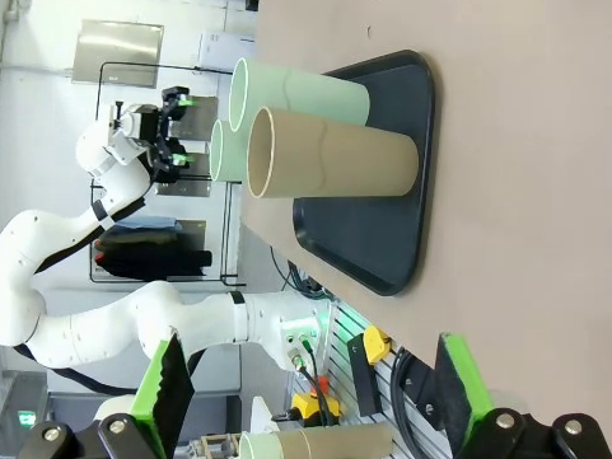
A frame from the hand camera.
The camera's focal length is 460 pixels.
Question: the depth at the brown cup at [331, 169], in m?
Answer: about 0.412 m

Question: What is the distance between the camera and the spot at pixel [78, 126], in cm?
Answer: about 379.5 cm

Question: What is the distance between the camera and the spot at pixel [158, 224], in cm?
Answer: about 412.7 cm

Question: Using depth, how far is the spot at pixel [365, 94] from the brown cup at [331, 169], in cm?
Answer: about 17.7 cm

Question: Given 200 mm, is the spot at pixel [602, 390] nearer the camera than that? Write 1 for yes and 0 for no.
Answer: 0

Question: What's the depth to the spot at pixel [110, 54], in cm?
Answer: about 377.7 cm

